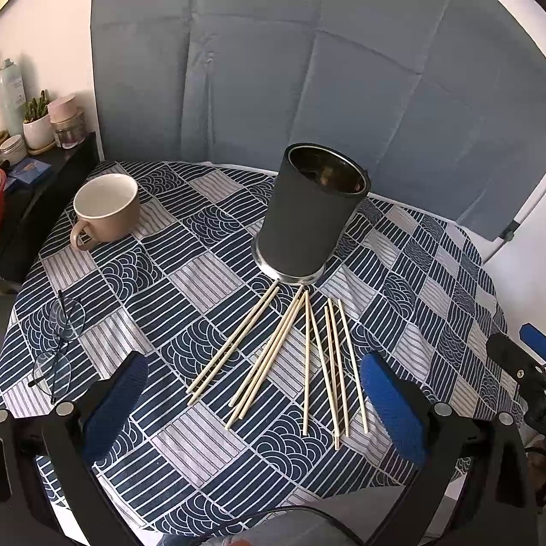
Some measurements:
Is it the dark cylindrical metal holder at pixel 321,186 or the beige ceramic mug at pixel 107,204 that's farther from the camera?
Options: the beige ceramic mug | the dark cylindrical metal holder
the beige ceramic mug

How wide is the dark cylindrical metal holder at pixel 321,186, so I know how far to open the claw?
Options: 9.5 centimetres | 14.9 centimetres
9.5 centimetres

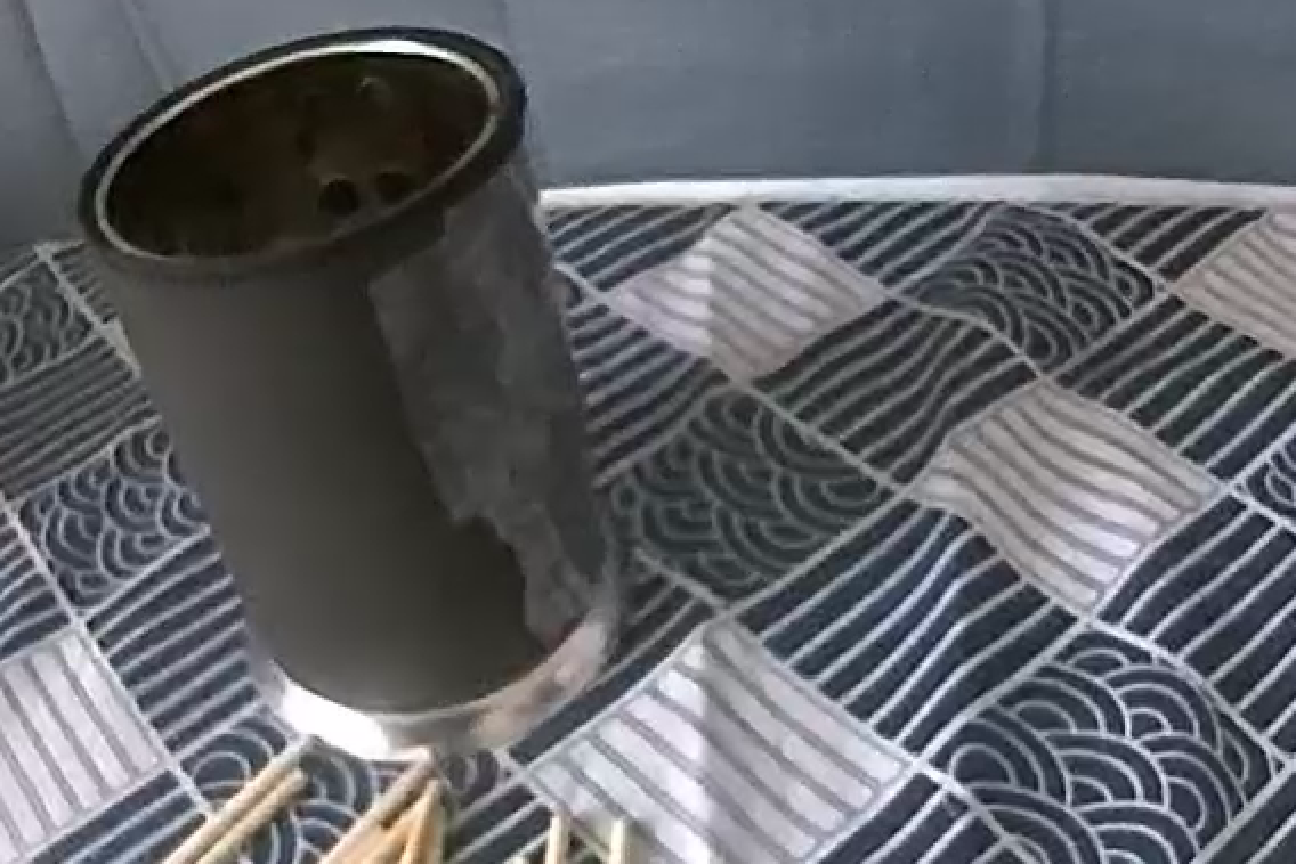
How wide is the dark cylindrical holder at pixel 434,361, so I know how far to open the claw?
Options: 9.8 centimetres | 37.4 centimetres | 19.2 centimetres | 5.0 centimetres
9.8 centimetres

